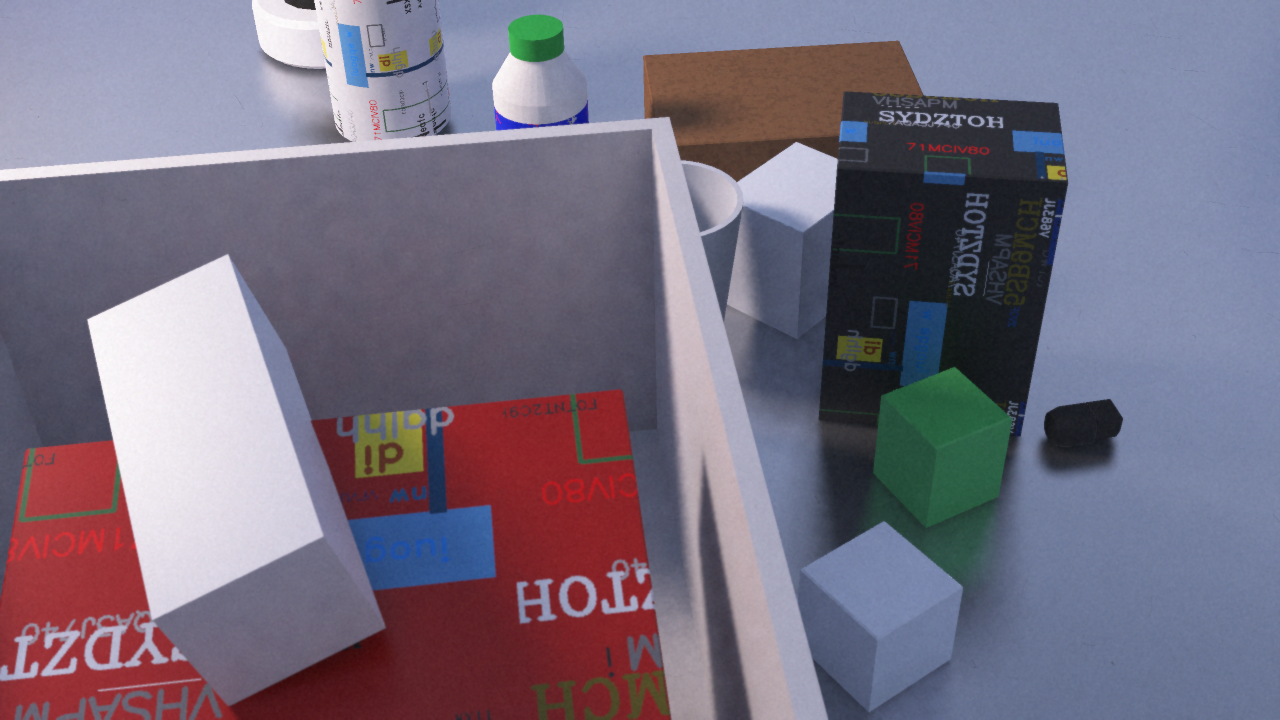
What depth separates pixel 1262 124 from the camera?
94.4cm

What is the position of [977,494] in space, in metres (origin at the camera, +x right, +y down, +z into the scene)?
(0.153, 0.061, 0.686)

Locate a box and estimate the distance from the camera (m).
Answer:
(940, 247), 0.665 m

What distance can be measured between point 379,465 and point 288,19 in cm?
56.1

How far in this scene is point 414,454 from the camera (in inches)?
20.93

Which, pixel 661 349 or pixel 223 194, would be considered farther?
pixel 661 349

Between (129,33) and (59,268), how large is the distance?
0.488 metres

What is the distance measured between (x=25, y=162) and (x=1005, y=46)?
2.102ft

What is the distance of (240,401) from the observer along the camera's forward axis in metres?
0.486

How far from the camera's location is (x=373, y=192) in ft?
2.067

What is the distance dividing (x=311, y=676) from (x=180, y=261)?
0.234m

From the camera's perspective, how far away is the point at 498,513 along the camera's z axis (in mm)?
516

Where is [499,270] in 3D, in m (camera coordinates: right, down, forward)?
(-0.061, -0.039, 0.663)

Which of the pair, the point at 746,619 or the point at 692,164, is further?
the point at 692,164

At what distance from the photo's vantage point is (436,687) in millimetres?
474

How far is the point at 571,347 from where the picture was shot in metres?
0.695

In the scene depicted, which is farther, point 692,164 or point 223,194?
point 692,164

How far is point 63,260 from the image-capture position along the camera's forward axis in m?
0.633
